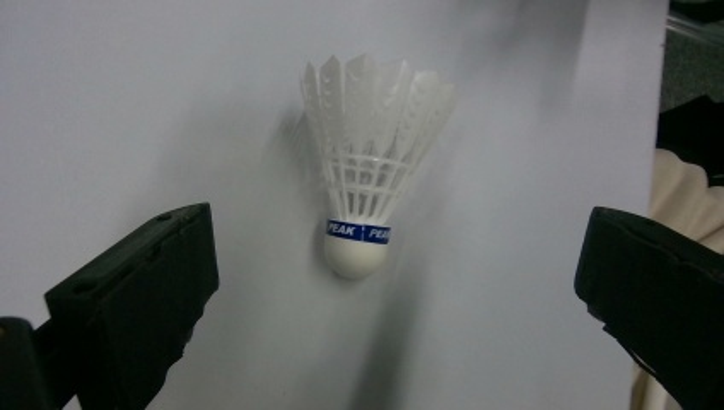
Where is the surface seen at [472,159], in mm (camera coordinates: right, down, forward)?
(54, -22, 179)

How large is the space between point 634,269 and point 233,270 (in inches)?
5.48

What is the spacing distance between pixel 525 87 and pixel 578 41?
1.81 inches

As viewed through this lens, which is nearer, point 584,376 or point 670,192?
point 584,376

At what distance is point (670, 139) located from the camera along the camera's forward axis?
0.335 meters

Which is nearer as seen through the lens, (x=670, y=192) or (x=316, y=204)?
(x=316, y=204)

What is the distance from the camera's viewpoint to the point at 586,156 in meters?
0.184

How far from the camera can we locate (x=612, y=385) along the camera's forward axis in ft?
0.515

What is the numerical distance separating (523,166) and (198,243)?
0.502 ft

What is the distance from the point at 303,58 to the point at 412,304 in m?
0.132

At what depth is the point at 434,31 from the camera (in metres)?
0.199

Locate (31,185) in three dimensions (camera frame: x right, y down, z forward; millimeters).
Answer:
(-145, -8, 162)

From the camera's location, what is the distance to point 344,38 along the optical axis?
0.635 feet

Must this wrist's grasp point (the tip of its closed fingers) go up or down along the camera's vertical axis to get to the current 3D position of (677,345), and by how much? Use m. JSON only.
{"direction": "down", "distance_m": 0.019}

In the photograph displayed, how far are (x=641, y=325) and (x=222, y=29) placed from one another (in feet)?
0.680

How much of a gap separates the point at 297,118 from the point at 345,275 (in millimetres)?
80

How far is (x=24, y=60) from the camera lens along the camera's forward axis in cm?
17.8

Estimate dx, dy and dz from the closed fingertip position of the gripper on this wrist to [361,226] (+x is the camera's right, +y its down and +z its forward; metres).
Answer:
(-0.010, 0.002, 0.027)

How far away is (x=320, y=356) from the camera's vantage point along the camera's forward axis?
151mm

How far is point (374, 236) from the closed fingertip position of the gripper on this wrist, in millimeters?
29

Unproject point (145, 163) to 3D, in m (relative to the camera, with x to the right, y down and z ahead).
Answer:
(-0.098, -0.019, 0.168)

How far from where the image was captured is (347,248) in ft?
0.461

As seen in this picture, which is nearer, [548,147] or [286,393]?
[286,393]

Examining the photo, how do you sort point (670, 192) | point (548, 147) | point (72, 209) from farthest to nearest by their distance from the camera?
point (670, 192) → point (548, 147) → point (72, 209)

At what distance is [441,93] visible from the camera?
141 mm

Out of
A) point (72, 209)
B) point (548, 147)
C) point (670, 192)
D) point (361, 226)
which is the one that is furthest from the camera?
point (670, 192)

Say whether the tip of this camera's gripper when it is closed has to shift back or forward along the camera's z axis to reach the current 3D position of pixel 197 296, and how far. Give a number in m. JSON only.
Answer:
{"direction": "back", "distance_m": 0.028}
